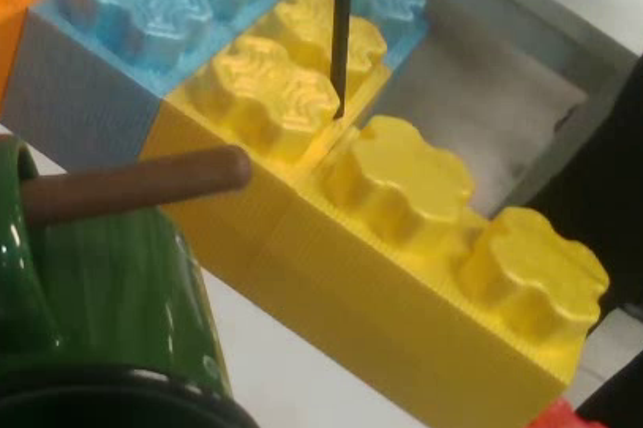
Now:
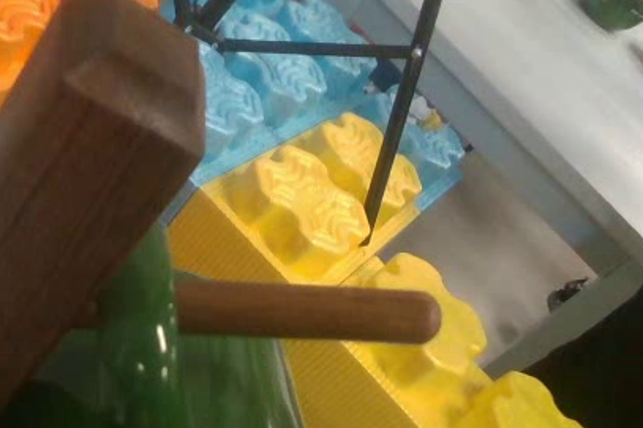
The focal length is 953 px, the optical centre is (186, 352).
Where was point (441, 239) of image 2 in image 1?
[437, 94]
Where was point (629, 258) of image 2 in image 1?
[611, 69]
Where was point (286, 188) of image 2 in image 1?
[247, 79]
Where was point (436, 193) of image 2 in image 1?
[406, 48]
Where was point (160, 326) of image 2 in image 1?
[12, 225]
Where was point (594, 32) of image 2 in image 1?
out of view
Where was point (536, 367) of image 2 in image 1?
[536, 198]
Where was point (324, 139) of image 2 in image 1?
[279, 21]
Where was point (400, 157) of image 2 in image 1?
[359, 20]
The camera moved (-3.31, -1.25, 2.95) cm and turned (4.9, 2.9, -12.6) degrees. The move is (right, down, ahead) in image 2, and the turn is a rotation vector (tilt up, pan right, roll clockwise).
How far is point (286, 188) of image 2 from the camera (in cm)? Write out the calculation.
Match in image 1: (247, 79)
Lens distortion: small
Without the rotation = (247, 79) rotated by (-4.9, -2.9, 12.6) degrees = (246, 179)
Shift in x = 246 - 286 = -40 px
Pixels from centre = 246 - 186 = 60 px
Depth = (focal length * move right - pixels from centre * move ahead) / shift = (953 * (-3.31) - 60 * 2.95) / (-40) = (-3154.43 - 177) / (-40) = -3331.43 / (-40) = 83.3 cm
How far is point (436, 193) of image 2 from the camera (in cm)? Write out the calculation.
Match in image 1: (406, 48)
Lens distortion: small
Without the rotation = (406, 48) rotated by (-4.9, -2.9, 12.6) degrees = (402, 186)
Shift in x = 402 - 436 = -34 px
Pixels from centre = 402 - 186 = 216 px
Depth = (focal length * move right - pixels from centre * move ahead) / shift = (953 * (-3.31) - 216 * 2.95) / (-34) = (-3154.43 - 637.2) / (-34) = -3791.63 / (-34) = 111.5 cm
